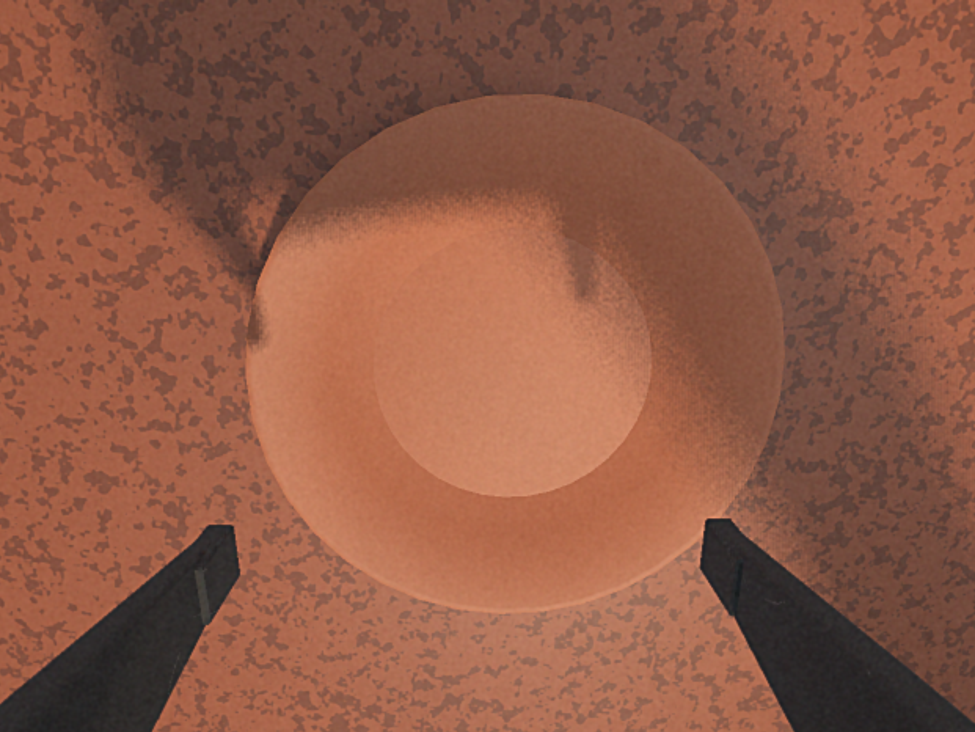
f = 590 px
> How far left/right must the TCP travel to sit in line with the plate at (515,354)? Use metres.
right 0.018
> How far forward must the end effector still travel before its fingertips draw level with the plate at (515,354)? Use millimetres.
100
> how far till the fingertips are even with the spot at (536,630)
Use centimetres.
10.5
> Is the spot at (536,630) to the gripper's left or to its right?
right
